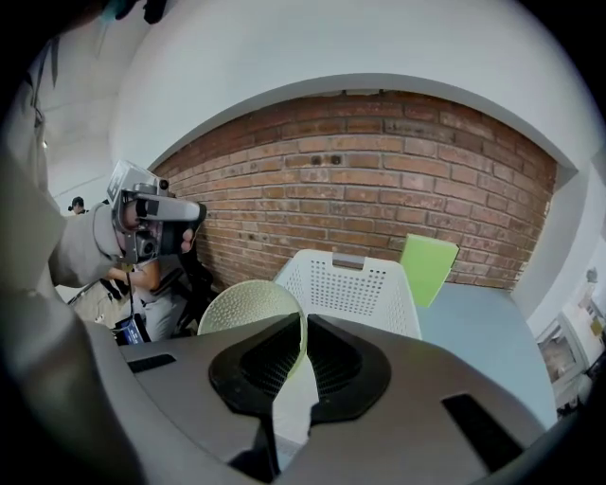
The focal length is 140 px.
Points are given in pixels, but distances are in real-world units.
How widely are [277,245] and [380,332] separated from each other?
68.9 centimetres

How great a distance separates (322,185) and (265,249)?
1.526 feet

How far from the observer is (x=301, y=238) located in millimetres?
661

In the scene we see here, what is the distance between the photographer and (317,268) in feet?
1.251

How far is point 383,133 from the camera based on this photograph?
35.9cm

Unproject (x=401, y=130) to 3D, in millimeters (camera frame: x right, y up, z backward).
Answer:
(309, 362, -332)

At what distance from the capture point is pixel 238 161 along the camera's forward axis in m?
0.591

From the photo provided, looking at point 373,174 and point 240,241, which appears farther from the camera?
point 240,241

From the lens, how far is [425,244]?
329 millimetres

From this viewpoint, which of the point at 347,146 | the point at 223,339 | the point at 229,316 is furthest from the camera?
the point at 347,146

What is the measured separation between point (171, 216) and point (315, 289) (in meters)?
0.382

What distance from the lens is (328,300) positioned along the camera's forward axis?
0.421 meters

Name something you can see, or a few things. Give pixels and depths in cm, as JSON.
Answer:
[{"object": "basket", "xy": [350, 285], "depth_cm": 36.3}, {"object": "green cup", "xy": [242, 302], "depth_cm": 13.2}]

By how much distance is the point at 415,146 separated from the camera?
33.8cm

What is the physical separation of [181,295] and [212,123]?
1.008 metres

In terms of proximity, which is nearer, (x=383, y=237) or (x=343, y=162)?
(x=343, y=162)

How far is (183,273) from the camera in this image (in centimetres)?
80.7

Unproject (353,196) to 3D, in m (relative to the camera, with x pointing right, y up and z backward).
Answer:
(0.182, 0.172, -0.494)
